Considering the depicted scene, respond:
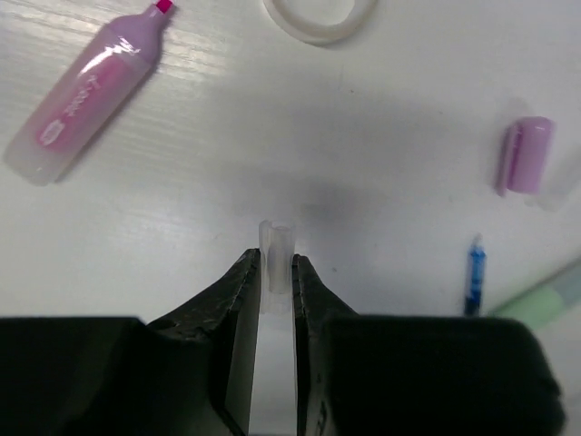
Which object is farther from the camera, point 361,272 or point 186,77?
point 361,272

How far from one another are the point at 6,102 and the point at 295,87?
133mm

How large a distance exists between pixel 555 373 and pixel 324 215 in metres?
0.234

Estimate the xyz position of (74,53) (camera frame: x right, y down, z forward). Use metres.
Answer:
(-0.097, -0.075, 0.158)

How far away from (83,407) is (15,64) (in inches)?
7.30

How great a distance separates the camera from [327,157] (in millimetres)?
191

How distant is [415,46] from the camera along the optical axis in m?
0.177

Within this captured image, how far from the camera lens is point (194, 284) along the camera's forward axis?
0.206 meters

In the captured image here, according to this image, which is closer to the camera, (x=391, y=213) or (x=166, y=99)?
(x=166, y=99)

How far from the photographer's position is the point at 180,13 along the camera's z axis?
0.159 meters

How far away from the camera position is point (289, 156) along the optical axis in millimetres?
188

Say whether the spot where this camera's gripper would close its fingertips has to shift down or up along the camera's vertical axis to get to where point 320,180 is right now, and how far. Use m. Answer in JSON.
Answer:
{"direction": "up", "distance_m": 0.039}

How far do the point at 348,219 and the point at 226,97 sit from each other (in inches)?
3.65

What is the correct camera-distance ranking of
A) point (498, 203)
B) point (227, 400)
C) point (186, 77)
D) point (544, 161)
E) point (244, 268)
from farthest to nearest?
point (498, 203)
point (544, 161)
point (186, 77)
point (244, 268)
point (227, 400)

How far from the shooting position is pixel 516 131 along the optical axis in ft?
0.629

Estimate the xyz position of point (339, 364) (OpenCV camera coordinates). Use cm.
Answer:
(0.4, 1.3, 3.2)

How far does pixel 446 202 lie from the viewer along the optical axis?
0.687 ft

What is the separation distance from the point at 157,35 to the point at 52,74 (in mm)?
51

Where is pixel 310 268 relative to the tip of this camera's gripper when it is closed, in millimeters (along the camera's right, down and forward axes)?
(13, 0, -24)

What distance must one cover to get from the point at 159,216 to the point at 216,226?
0.030 meters

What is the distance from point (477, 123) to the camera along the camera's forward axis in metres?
0.195

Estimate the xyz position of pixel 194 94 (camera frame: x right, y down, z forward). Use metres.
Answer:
(-0.046, -0.061, 0.171)

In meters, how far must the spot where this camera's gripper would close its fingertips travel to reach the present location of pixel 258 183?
0.056

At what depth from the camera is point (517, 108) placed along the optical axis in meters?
0.196

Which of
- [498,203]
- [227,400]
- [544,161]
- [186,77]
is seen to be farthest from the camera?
[498,203]

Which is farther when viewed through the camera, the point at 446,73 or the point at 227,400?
the point at 446,73

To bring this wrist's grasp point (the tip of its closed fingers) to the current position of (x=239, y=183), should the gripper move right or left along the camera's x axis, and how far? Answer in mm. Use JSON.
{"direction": "left", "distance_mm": 21}
